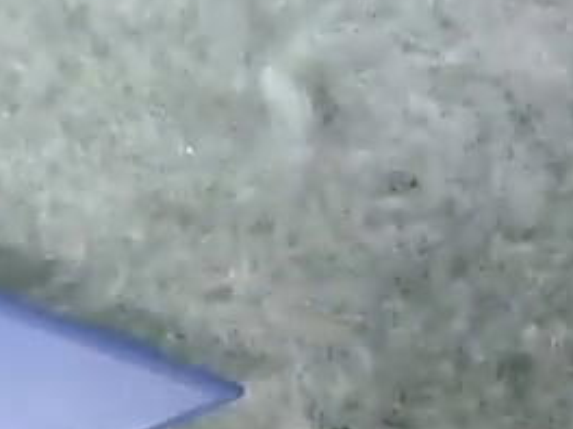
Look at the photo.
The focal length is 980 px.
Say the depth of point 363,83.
6.1 inches.
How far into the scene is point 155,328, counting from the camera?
6.0 inches.
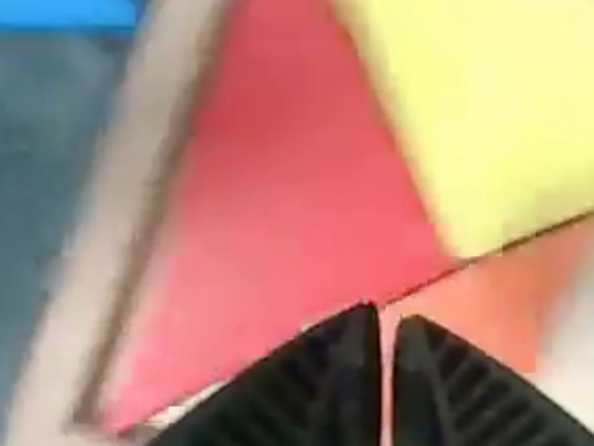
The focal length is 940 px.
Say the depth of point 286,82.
6.6 inches.
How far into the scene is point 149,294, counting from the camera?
7.0 inches.
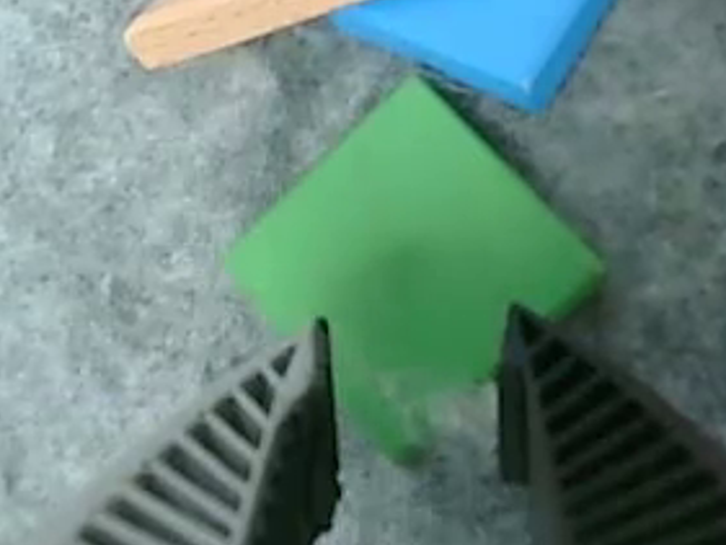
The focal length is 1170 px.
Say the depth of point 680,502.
3.8 inches.
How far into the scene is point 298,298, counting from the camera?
5.6 inches.
